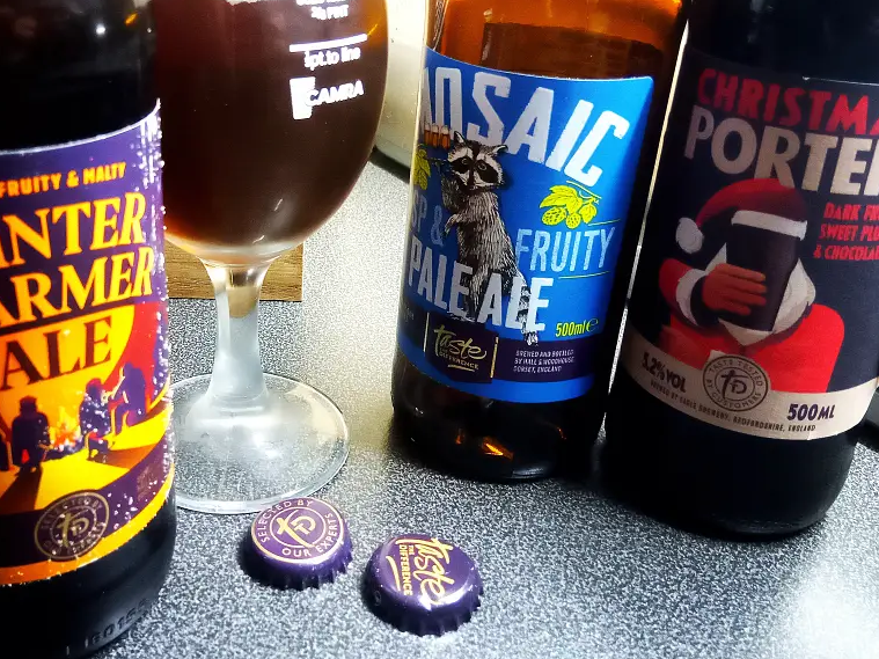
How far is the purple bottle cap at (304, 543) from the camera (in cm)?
26.3
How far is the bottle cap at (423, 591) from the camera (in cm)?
25.2
